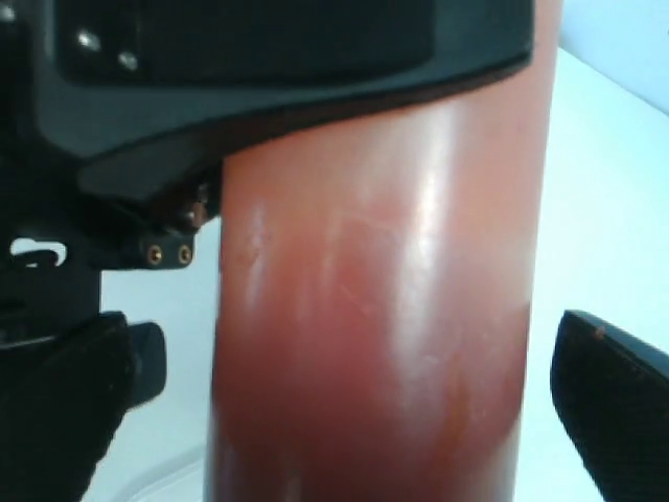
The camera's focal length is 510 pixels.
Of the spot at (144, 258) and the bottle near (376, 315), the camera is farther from the spot at (144, 258).
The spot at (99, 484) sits 3.3 in from the camera.
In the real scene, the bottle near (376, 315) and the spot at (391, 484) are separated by 1.1 in, point to point.
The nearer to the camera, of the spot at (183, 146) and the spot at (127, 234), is the spot at (183, 146).
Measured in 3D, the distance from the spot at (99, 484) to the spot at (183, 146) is 2.2 in.
